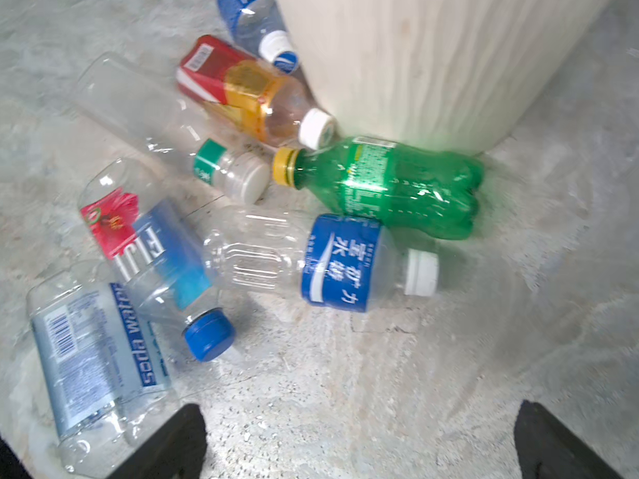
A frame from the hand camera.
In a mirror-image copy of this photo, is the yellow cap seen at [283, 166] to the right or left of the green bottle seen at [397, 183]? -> right
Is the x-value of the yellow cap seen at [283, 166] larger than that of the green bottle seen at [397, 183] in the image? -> no
